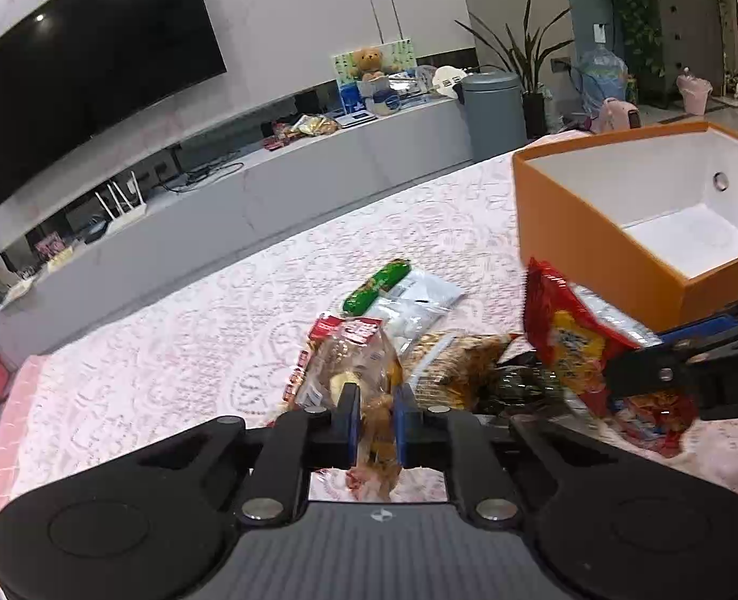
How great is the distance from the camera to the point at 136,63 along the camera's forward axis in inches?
46.07

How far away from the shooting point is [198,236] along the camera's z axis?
1492mm

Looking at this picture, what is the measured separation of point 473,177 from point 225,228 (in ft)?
3.898

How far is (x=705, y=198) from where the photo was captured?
34.5cm

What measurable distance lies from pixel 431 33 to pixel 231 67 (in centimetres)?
93.1

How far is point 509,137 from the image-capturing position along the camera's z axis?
1458 millimetres

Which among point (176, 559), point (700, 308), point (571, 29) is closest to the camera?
point (176, 559)

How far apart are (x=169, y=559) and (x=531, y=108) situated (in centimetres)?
206.8

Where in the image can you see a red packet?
[567,341]

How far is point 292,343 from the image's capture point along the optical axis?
0.394m

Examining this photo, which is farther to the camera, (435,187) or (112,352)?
(435,187)

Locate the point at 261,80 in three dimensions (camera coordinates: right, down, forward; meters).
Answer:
(-0.463, -0.934, 1.474)

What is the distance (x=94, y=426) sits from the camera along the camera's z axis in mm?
366

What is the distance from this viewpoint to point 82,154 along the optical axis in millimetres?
1338

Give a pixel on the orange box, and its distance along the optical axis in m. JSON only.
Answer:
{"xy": [583, 228], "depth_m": 0.232}

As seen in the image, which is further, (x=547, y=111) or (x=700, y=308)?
(x=547, y=111)

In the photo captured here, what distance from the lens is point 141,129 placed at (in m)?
1.402

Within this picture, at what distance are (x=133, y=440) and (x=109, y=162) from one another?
1.603 meters

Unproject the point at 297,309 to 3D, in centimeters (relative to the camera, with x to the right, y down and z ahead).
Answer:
(-7.9, 1.1, 43.6)
